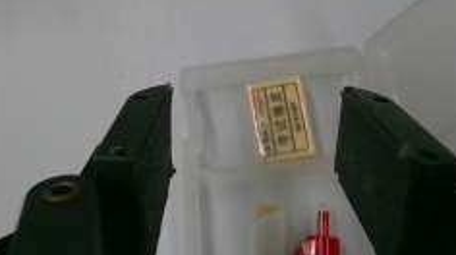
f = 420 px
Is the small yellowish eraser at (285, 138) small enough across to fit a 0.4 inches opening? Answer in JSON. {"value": false}
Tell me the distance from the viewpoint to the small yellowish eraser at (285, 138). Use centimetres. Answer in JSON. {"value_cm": 15.7}
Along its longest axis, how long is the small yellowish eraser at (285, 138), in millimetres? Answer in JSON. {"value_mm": 32}
